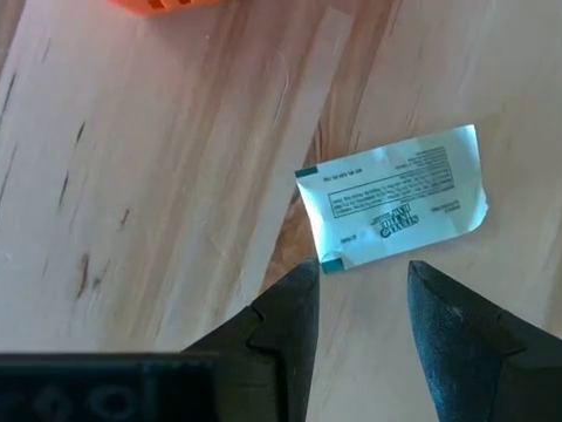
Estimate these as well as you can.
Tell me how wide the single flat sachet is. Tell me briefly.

From the image, the width of the single flat sachet is estimated at 35 millimetres.

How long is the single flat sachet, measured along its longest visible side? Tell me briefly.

The physical length of the single flat sachet comes to roughly 60 millimetres.

